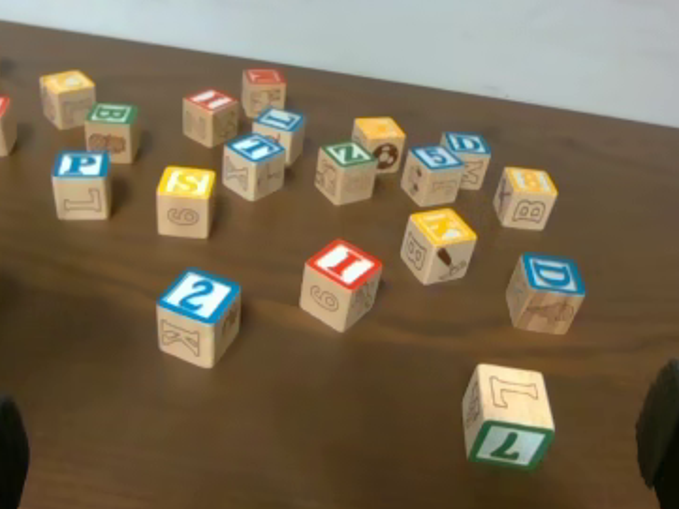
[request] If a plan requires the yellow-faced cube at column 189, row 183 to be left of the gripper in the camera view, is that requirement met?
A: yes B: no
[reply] A: yes
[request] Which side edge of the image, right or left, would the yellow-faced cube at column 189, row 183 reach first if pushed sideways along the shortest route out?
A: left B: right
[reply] A: left
